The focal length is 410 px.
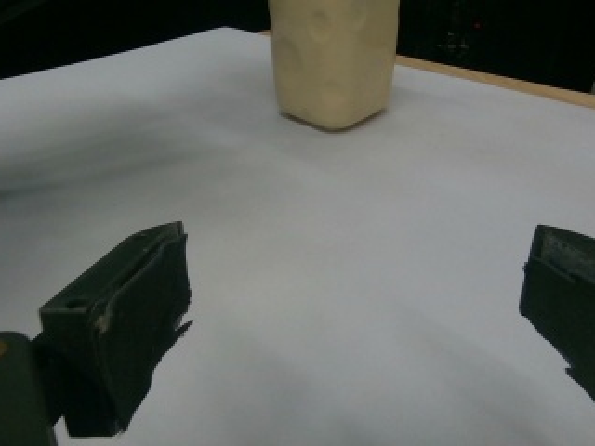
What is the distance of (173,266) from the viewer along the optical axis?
0.284ft

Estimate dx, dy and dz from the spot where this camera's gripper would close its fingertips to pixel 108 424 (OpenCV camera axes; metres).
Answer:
(-0.044, 0.027, -0.045)

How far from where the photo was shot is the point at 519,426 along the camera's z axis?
0.462ft

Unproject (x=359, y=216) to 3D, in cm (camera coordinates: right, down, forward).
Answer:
(3.8, -0.4, 24.4)

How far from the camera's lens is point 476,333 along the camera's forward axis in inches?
6.81

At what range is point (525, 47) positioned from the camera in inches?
58.67

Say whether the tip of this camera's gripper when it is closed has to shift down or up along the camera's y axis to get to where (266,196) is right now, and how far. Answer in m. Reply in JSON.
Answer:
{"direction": "up", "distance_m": 0.024}

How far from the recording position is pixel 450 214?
24.0 cm

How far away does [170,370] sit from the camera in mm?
168

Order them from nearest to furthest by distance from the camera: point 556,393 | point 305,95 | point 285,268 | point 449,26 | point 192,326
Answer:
1. point 556,393
2. point 192,326
3. point 285,268
4. point 305,95
5. point 449,26

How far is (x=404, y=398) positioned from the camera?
15.2cm

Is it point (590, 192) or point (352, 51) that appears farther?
point (352, 51)

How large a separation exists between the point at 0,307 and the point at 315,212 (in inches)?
6.67

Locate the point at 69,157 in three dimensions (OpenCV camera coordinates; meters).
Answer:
(-0.179, -0.052, 0.324)

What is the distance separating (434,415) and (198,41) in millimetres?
589

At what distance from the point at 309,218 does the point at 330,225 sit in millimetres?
14

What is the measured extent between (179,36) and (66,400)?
77.2 cm

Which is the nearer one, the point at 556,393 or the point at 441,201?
the point at 556,393

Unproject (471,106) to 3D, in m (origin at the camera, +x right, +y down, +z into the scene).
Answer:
(0.161, -0.107, 0.366)

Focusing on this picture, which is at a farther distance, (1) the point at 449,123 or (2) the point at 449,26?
(2) the point at 449,26

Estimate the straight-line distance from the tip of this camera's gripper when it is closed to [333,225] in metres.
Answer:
0.126

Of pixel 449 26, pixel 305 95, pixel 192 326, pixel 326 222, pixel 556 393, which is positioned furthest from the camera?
pixel 449 26

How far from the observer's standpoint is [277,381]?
0.530 ft

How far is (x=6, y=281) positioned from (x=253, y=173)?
0.512ft

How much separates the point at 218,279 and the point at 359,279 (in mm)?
72

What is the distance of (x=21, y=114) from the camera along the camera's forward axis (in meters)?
0.400

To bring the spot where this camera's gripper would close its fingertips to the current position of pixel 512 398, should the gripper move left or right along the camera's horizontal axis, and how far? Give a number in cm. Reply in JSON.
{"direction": "right", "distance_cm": 6.8}
